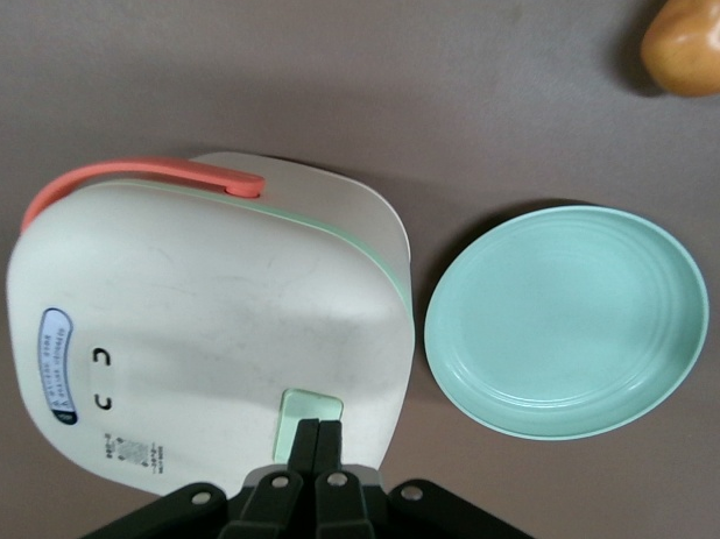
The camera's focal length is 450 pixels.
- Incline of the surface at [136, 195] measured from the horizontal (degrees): 66
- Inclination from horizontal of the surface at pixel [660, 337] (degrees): 22
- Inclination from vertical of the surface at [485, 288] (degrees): 83
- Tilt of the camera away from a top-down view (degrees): 23
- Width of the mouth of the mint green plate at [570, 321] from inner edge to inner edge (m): 0.19
